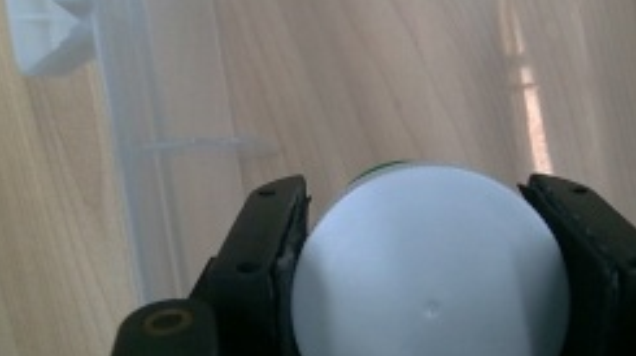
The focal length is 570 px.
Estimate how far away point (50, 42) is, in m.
0.13
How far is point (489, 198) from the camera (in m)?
0.08
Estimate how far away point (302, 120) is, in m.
0.20
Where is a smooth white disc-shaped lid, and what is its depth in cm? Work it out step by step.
Pixel: (429, 297)
Edges: (294, 301), (567, 301)
Span in the image = 567 - 294 = 273 px
Physical span ≈ 3.7 cm
Depth = focal length × physical span / span in the image = 570 × 3.7 / 273 = 7.7 cm
